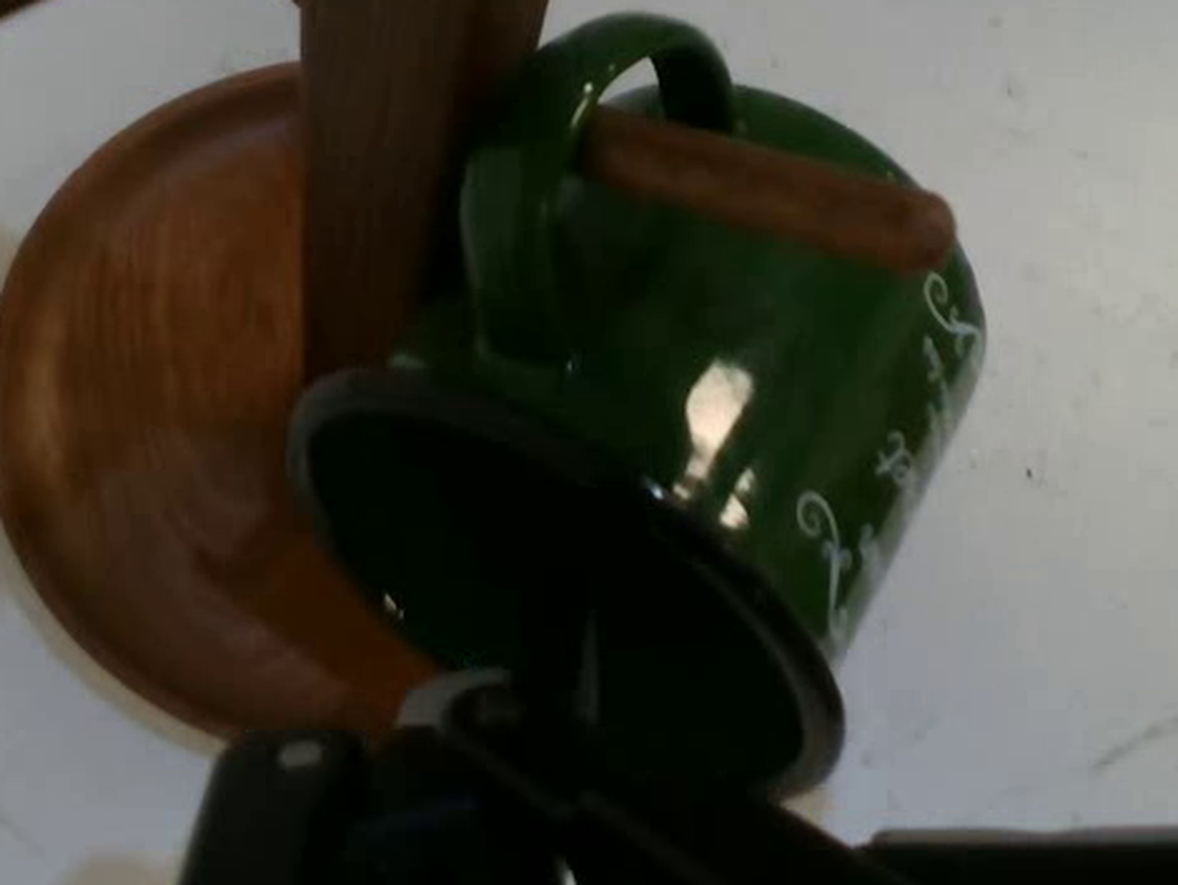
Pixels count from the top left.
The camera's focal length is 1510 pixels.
What distance separates the green mug from the camera?

Its depth is about 19.3 cm.

Measure the green mug at (698, 379) to the peg at (760, 194), straight line.

Somewhere around 3.3 cm.

The peg length?

Probably 4.5 cm.

